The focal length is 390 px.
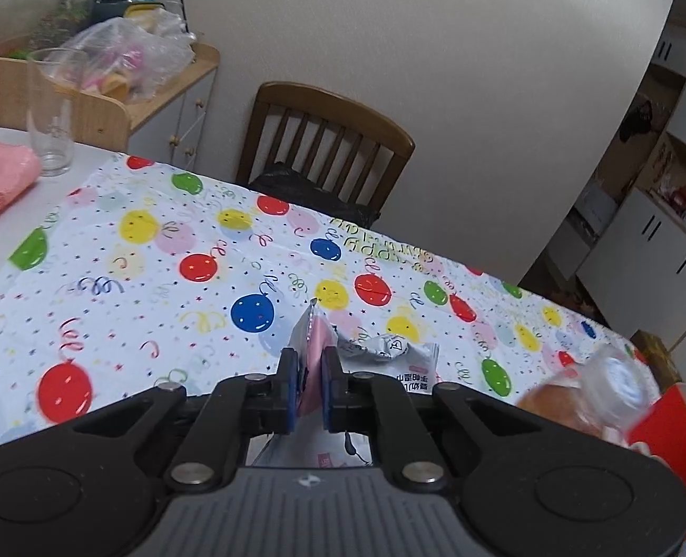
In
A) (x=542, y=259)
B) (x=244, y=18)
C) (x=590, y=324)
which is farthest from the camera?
(x=542, y=259)

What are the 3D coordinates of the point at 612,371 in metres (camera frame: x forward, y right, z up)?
(0.149, 0.127, -0.044)

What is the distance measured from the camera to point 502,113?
1.055 meters

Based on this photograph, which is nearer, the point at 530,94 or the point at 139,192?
the point at 139,192

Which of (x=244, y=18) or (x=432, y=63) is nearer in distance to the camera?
(x=244, y=18)

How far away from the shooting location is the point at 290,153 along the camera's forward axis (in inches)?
42.64

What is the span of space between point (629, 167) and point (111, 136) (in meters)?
3.203

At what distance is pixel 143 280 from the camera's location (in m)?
0.317

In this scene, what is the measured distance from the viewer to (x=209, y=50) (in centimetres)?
86.9

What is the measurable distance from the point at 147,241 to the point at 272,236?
14.2 cm

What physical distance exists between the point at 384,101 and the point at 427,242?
51.5 cm

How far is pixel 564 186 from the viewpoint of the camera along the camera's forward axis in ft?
4.007

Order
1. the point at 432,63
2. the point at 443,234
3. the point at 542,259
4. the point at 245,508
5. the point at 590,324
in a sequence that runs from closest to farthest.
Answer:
the point at 245,508 → the point at 590,324 → the point at 432,63 → the point at 443,234 → the point at 542,259

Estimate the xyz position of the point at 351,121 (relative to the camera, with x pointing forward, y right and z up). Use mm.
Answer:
(1009, 27, 423)

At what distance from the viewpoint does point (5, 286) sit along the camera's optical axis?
9.39 inches

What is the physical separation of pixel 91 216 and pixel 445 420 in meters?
0.389

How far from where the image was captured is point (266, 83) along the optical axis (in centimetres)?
92.9

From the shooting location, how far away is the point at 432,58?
0.946 metres

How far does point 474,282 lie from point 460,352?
0.165m

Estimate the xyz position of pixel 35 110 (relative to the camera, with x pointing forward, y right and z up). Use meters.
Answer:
(0.309, -0.338, 0.186)

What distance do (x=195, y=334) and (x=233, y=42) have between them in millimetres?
900

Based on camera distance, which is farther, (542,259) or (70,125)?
(542,259)

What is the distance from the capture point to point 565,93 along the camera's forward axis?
1.006 m
